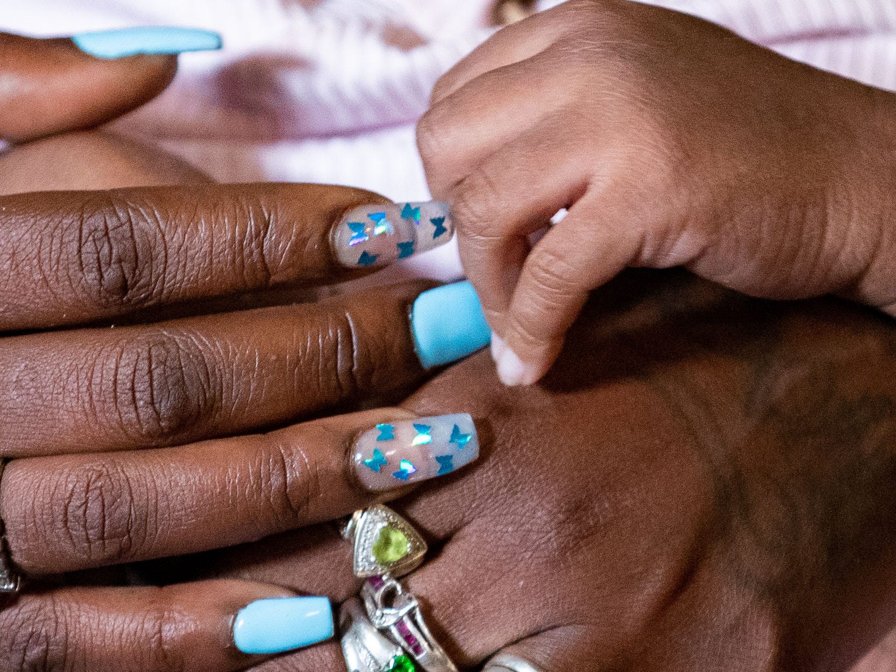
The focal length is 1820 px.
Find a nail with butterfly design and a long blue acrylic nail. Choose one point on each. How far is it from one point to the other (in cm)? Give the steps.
Nail with butterfly design: at (413, 450), depth ~ 29.5 cm
Long blue acrylic nail: at (146, 41), depth ~ 32.0 cm
Gap in the image plane ~ 8.6 cm
Depth gap = 32.0 - 29.5 = 2.5 cm
Total distance = sqrt(gap in the image plane**2 + depth gap**2) = sqrt(8.6**2 + 2.5**2) = 9.0 cm
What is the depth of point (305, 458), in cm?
29.2
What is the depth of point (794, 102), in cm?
29.2
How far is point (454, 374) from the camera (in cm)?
31.3
